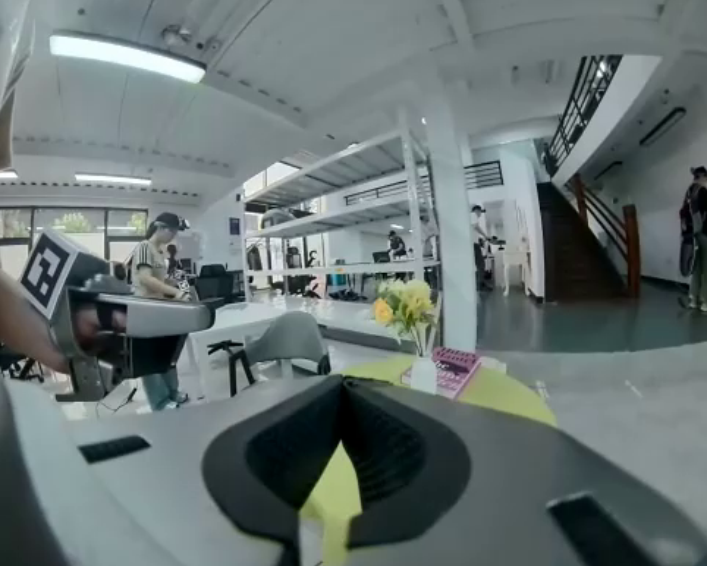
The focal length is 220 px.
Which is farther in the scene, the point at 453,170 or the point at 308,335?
the point at 453,170

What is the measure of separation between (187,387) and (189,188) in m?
4.468

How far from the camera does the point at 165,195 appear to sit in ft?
12.862

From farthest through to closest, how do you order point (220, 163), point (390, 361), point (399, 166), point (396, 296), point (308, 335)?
point (220, 163), point (399, 166), point (308, 335), point (390, 361), point (396, 296)

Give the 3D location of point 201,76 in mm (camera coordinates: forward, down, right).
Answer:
(1037, -1541, -1138)

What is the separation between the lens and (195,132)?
2140 mm

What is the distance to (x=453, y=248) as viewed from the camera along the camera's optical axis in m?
1.549

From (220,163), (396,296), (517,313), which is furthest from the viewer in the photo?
(220,163)

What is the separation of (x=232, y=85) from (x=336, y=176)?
141.2 centimetres

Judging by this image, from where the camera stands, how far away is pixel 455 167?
4.765 ft

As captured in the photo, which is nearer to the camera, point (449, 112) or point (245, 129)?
point (449, 112)

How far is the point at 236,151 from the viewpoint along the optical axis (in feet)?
9.427

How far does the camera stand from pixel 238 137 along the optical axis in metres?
2.492

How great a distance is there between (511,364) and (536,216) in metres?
2.420

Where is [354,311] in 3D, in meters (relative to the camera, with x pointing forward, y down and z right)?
(1.940, 0.252, 0.007)

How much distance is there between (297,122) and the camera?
87.02 inches

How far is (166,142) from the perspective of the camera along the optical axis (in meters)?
2.146

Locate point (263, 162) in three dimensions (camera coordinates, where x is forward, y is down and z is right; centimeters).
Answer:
(292.1, -183.8, -137.1)

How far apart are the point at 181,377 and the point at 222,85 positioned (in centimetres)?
290.6

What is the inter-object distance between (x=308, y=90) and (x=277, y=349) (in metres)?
2.513

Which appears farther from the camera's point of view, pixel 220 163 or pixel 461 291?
pixel 220 163

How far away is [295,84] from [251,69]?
48.4cm

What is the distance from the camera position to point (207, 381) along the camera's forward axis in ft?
3.344
